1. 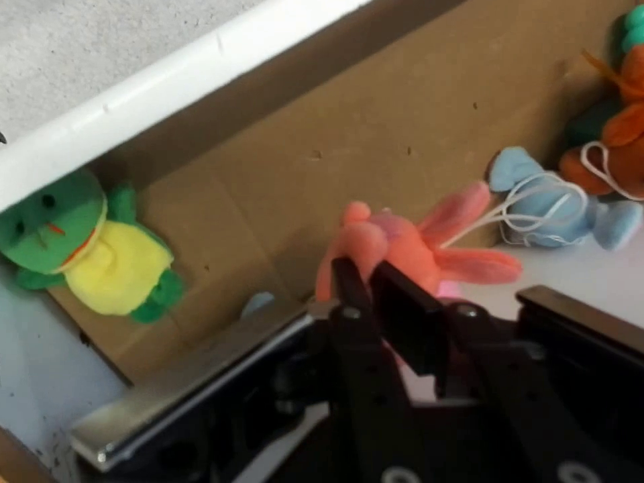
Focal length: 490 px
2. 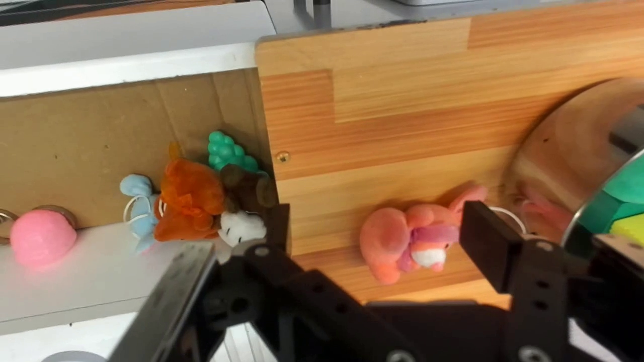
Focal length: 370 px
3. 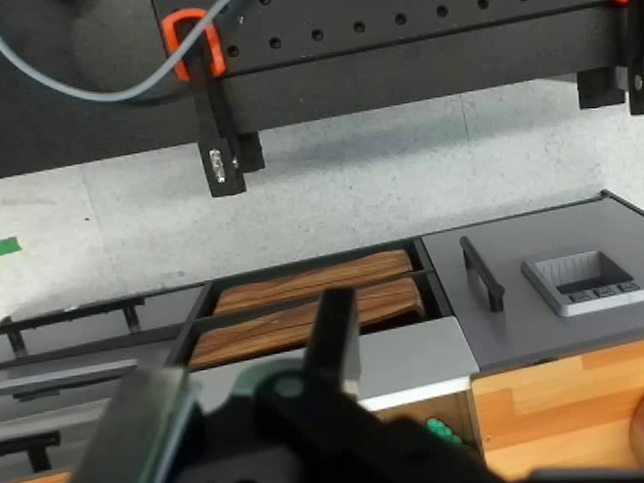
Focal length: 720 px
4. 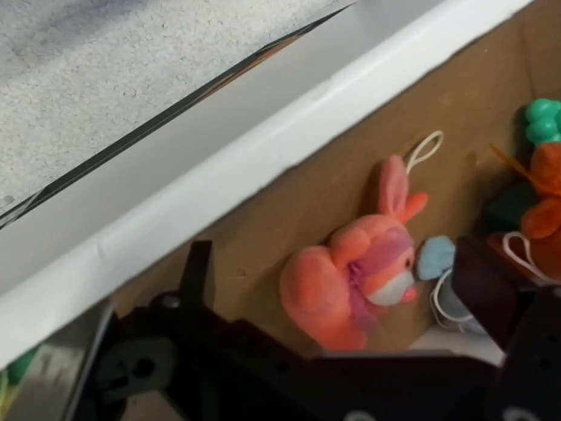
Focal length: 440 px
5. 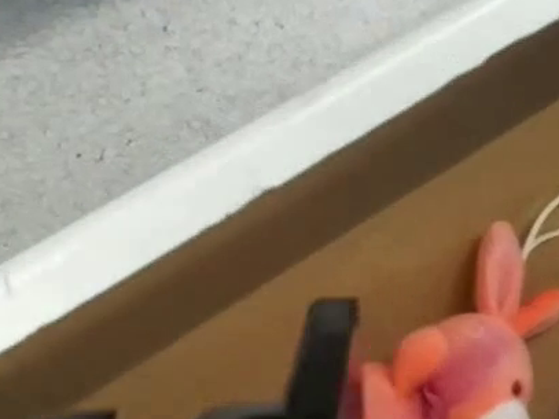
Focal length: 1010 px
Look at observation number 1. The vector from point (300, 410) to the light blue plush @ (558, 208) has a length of 0.166 m.
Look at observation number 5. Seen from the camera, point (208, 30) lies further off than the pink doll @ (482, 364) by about 0.512 m.
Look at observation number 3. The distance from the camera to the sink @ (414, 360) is 0.719 m.
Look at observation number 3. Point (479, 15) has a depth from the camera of 0.426 m.
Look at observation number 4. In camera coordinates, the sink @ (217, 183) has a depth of 0.099 m.
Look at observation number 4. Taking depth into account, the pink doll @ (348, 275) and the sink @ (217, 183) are 0.095 m apart.
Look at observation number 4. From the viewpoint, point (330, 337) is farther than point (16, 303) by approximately 0.097 m.
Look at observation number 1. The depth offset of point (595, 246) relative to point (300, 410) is 0.102 m.
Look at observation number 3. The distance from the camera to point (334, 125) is 1.158 m.
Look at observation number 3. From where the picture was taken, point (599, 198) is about 1.152 m away.
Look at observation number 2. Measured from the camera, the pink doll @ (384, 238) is 0.228 m away.
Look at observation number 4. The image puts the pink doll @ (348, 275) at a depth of 0.178 m.
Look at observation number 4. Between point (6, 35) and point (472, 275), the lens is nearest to point (472, 275).
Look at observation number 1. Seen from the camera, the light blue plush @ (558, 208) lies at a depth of 0.231 m.
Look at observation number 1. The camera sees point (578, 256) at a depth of 0.225 m.
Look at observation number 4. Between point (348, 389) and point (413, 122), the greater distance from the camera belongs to point (413, 122).
